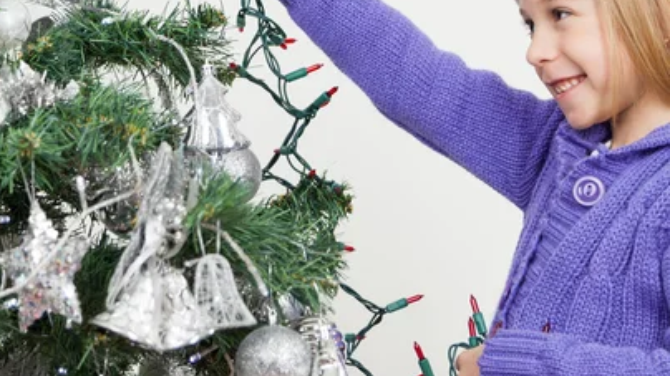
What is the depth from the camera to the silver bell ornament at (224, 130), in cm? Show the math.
Edge pixels: (198, 83), (253, 196)
Real size across the view ≈ 10.4 cm
Size in the image = √((253 - 198)² + (196 - 83)²) = 126 px
Focal length ≈ 1310 px
Distance = focal length × real size / size in the image = 1310 × 10.4 / 126 = 108.1 cm
